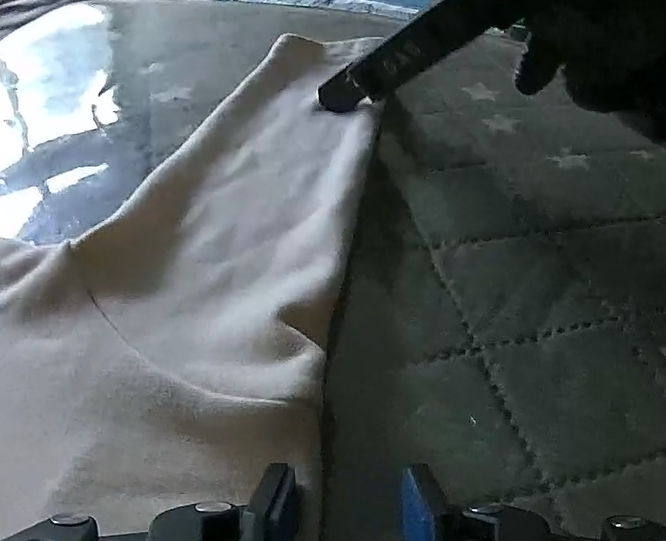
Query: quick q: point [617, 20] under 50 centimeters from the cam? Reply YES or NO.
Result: YES
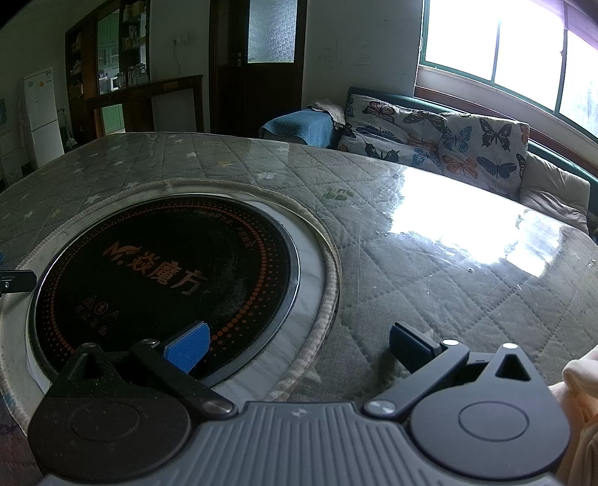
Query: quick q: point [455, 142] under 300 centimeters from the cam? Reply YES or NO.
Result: YES
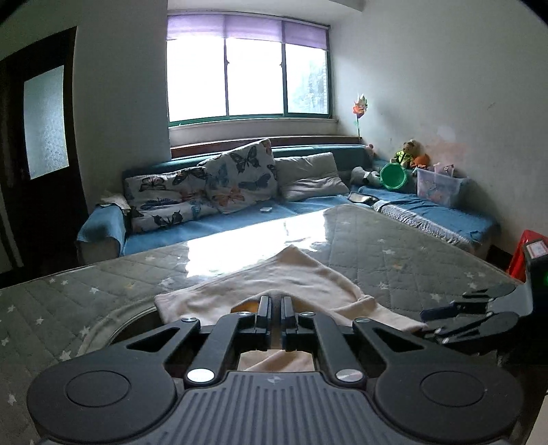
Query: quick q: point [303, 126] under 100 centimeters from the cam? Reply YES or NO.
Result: NO
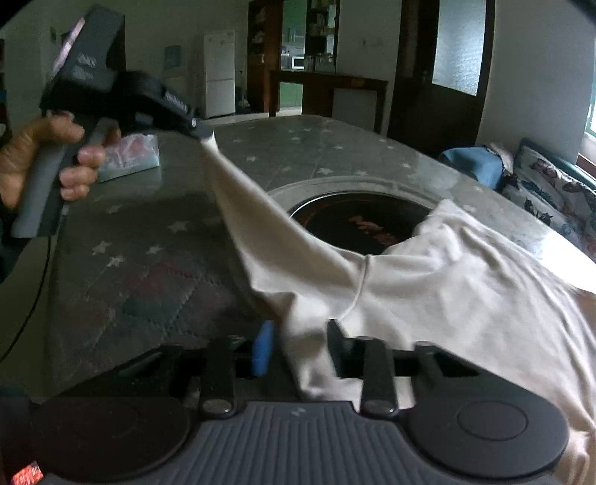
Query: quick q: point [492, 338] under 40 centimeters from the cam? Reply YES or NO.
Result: YES
